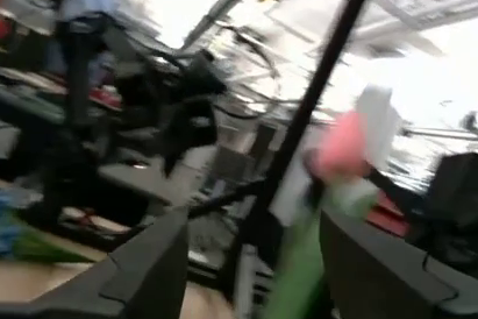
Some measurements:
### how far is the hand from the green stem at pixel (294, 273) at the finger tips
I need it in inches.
Roughly 3.3 in

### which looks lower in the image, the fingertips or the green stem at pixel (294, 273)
The green stem at pixel (294, 273)

